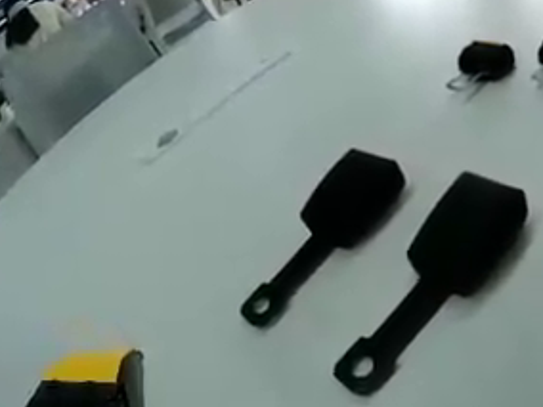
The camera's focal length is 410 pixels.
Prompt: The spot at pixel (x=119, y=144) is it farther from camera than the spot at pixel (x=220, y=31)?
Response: no

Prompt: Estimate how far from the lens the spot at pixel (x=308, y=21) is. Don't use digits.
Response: seven hundred five millimetres

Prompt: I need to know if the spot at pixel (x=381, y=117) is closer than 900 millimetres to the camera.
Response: yes

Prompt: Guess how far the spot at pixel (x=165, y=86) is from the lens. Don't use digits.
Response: seven hundred ninety-two millimetres

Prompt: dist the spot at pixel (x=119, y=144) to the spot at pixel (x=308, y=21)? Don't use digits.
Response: four hundred twelve millimetres

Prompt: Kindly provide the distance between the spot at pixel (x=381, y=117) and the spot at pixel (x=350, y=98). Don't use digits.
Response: sixty-six millimetres

